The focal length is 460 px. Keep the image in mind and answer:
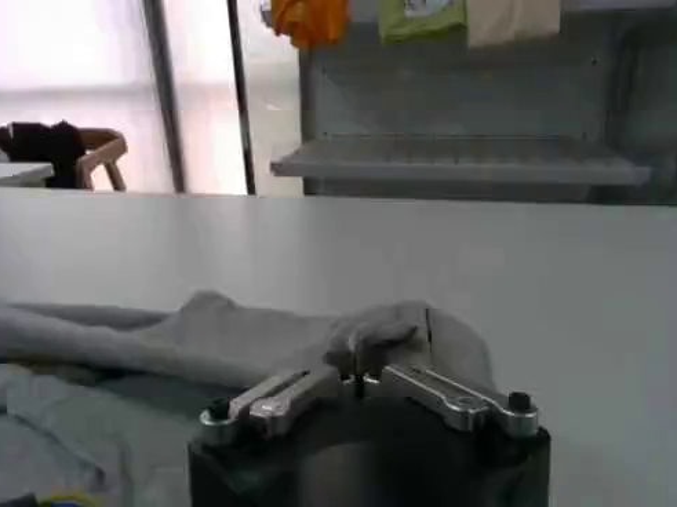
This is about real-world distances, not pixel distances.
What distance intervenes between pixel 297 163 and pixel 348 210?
0.642m

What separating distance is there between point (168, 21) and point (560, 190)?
61.66 inches

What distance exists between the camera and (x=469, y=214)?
21.98 inches

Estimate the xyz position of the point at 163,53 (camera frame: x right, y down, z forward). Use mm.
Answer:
(-697, -797, 1830)

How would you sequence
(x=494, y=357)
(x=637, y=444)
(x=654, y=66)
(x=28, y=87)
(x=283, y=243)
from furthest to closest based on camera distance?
(x=28, y=87)
(x=654, y=66)
(x=283, y=243)
(x=494, y=357)
(x=637, y=444)

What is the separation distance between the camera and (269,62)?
170.2 centimetres

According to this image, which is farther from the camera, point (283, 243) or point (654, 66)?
point (654, 66)

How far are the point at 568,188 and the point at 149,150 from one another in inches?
66.36

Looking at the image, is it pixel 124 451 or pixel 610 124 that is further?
pixel 610 124

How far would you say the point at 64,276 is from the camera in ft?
1.422

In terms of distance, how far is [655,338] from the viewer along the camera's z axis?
0.300 metres

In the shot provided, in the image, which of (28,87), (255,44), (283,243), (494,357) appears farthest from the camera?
(28,87)

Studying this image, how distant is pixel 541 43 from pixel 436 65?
0.293 m

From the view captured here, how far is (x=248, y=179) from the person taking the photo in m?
1.146

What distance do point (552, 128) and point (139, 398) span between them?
1403mm

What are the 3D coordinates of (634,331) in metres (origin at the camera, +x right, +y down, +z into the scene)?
(0.204, 0.054, 0.308)

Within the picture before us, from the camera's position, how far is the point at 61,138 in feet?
5.948

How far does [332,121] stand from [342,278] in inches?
46.97

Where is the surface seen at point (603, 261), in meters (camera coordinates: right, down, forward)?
(0.245, 0.007, 0.417)

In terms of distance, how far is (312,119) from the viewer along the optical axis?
1522 millimetres

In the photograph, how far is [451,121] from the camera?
1419mm

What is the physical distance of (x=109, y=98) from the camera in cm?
198.9

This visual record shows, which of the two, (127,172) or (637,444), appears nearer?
(637,444)
